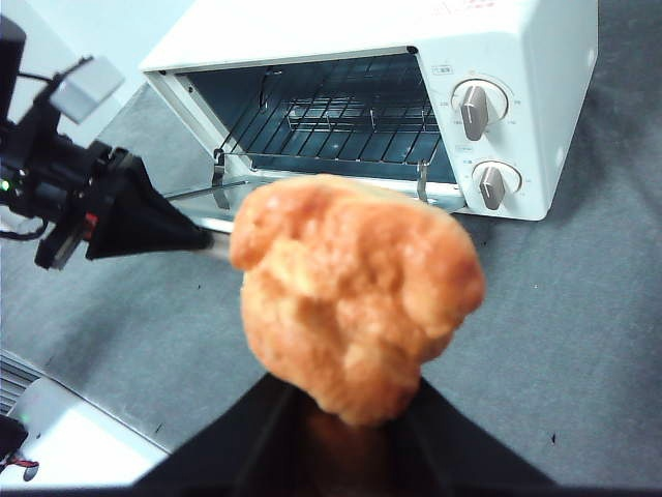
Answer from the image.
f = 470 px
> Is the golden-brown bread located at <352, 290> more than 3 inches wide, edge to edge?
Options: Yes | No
No
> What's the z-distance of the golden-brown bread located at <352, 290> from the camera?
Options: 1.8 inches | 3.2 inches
3.2 inches
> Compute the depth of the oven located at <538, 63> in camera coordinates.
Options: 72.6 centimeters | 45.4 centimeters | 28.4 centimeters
28.4 centimeters
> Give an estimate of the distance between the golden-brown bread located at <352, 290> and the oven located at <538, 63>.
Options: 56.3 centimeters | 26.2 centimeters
26.2 centimeters
